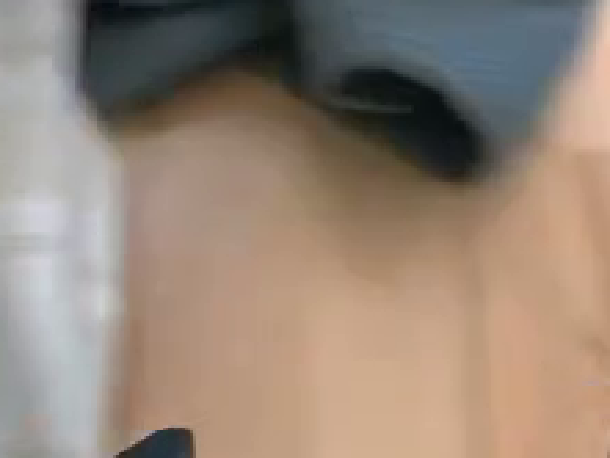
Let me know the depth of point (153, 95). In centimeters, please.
approx. 22.9 cm
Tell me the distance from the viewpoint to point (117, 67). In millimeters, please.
approx. 222 mm
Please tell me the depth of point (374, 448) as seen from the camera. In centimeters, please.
approx. 18.2 cm
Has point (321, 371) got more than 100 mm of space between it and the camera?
yes
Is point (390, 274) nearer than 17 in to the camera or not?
yes
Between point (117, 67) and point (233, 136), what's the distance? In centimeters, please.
approx. 3.2 cm
